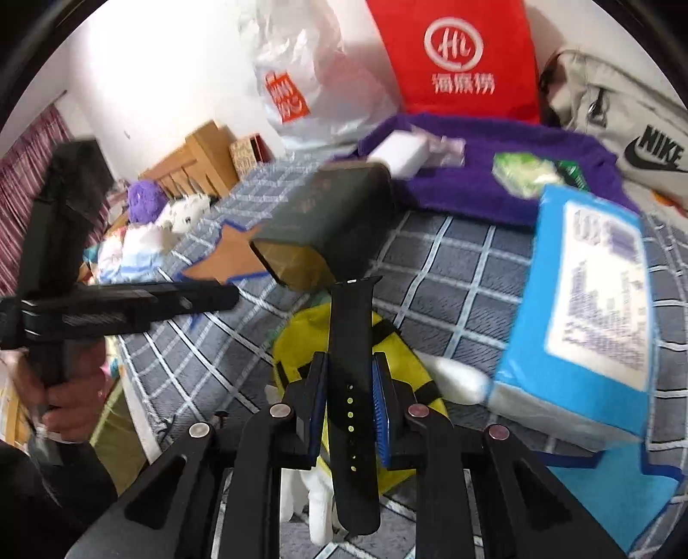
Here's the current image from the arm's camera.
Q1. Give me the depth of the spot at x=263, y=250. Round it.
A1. 20 centimeters.

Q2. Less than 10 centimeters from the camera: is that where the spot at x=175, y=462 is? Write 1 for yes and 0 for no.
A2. 1

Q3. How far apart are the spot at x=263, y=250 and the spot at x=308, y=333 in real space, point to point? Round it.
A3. 9 centimeters.

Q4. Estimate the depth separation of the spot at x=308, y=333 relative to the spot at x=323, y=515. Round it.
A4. 5 centimeters.

